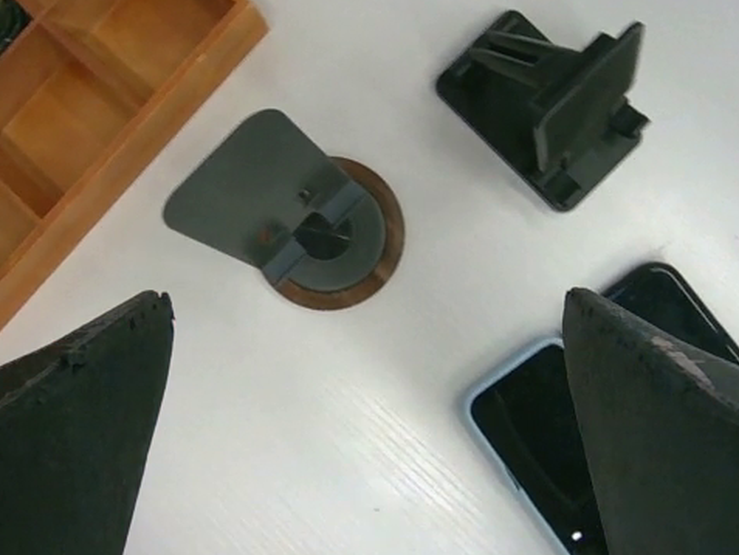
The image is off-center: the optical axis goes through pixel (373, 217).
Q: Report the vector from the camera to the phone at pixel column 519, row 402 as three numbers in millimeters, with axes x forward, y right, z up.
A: (391, 86, -108)
